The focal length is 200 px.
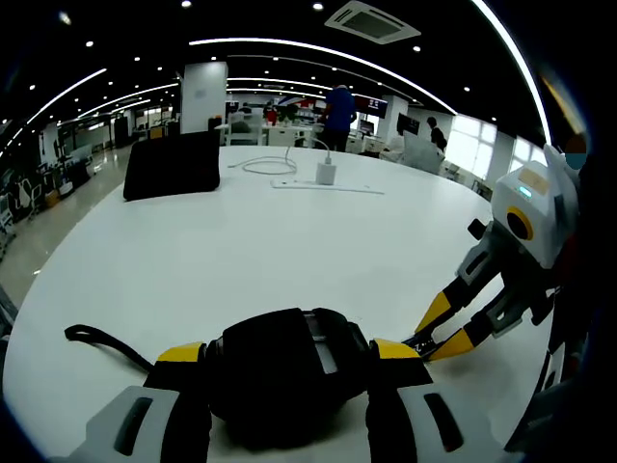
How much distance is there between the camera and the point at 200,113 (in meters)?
4.318

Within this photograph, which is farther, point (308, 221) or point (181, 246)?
point (308, 221)

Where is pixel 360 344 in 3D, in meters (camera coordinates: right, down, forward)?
(0.028, 0.045, 0.081)

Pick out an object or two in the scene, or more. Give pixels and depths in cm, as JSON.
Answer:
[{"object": "black tape measure case", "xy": [284, 370], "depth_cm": 6.1}]

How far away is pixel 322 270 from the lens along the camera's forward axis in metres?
0.234

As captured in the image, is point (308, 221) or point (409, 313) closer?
point (409, 313)

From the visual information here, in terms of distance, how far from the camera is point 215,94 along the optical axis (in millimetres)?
4182

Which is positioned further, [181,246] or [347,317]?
[181,246]

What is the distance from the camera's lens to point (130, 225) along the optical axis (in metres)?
0.262

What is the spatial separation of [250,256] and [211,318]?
0.313 feet

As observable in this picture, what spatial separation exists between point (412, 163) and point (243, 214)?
1.446m

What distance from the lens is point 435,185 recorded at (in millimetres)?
802

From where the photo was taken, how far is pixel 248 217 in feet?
1.039

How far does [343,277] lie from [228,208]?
0.222m

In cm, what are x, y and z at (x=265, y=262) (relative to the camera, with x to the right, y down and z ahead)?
(-3.6, 2.2, 23.4)

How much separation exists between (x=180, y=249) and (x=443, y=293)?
0.299 metres

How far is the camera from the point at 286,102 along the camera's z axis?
16.988 feet

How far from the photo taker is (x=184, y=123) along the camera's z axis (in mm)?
4321
